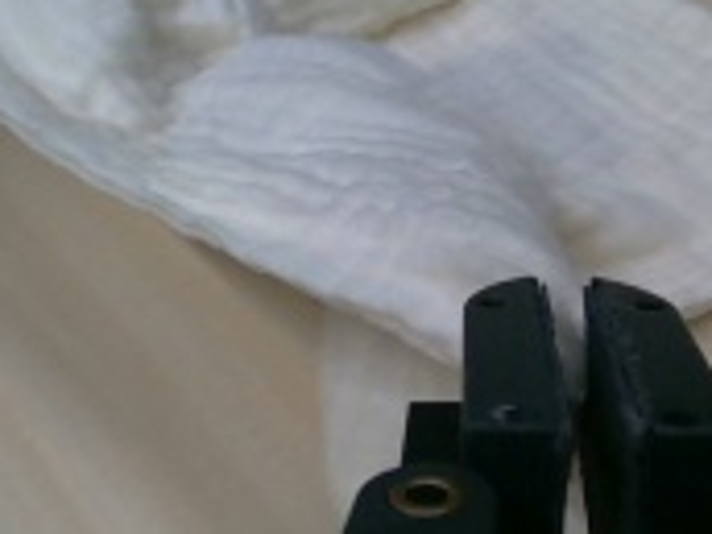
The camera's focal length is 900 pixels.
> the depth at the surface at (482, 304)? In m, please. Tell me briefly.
From the lens, the surface at (482, 304) is about 0.097 m away.
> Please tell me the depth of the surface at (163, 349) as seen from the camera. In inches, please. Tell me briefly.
The range from the camera to the surface at (163, 349) is 8.5 in.
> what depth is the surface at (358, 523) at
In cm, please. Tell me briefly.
From where the picture was taken, the surface at (358, 523) is about 6.7 cm away.
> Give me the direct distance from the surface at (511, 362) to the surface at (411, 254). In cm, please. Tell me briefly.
The straight-line distance between the surface at (511, 362) and the surface at (411, 254) is 6.3 cm.
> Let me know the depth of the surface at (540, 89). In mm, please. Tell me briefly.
The distance between the lens and the surface at (540, 89) is 250 mm.
